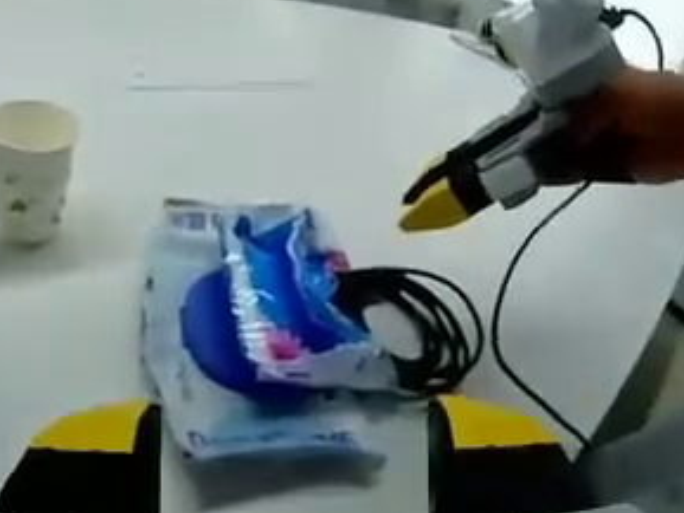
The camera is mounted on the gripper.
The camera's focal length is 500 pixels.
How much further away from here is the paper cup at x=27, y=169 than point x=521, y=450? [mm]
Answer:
167 mm more distance.
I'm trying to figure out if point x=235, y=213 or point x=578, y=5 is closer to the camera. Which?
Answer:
Point x=578, y=5 is the nearer one.
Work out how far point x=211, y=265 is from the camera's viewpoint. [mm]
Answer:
Somewhere near 331 mm.
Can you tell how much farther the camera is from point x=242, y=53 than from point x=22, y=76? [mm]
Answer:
Depth difference is 269 mm.
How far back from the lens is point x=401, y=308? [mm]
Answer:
Looks like 378 mm.
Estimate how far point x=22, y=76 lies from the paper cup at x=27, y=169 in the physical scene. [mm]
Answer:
Somewhere around 322 mm.
